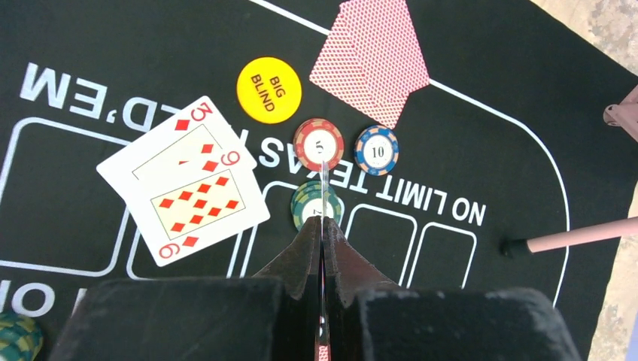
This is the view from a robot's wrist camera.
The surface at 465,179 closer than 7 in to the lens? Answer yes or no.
no
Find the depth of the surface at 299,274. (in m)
approx. 0.083 m
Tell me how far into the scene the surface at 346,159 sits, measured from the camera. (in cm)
approx. 27.7 cm
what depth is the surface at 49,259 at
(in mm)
approx. 209 mm
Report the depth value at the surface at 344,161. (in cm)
approx. 27.6 cm
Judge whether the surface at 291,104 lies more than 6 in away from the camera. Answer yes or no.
yes
